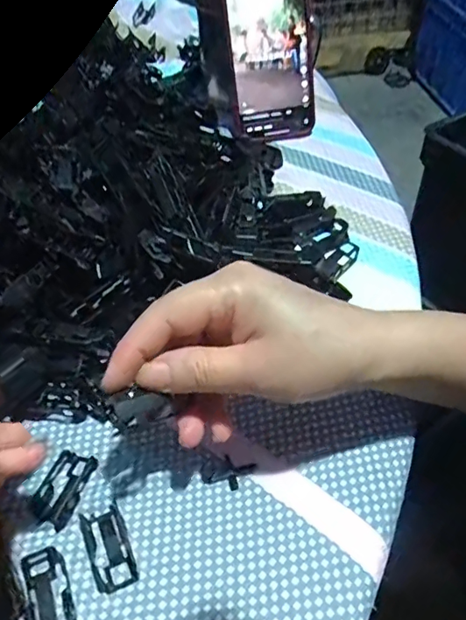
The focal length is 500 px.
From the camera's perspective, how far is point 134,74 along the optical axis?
0.510 metres

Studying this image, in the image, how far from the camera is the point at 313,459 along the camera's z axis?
267mm

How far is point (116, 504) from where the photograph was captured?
255 mm

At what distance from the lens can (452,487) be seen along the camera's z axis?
0.396 meters

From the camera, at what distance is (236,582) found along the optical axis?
22.8 cm

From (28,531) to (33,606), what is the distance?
3.7cm

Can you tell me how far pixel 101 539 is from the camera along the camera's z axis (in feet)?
0.799

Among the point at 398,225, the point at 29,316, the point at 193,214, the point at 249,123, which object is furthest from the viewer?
the point at 249,123

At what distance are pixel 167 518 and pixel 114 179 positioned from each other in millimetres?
206

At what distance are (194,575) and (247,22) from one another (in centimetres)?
43.4

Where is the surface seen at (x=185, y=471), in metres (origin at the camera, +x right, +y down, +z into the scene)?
(-0.026, 0.088, 0.267)

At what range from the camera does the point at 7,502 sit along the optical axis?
0.257m

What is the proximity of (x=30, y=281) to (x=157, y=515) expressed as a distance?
6.14 inches

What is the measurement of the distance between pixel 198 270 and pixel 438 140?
2.110 ft

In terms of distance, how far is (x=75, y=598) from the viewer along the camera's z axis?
22.6cm

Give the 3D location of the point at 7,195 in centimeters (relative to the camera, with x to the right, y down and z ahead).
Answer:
(-13.7, -6.9, 31.2)

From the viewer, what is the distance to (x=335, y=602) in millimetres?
221

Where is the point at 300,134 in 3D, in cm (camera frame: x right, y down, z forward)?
(6.5, -16.8, 49.4)

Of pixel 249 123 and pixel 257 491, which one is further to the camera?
pixel 249 123

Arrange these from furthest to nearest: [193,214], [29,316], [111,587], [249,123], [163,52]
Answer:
1. [163,52]
2. [249,123]
3. [193,214]
4. [29,316]
5. [111,587]

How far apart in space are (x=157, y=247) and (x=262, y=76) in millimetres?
241

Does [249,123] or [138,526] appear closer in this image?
[138,526]
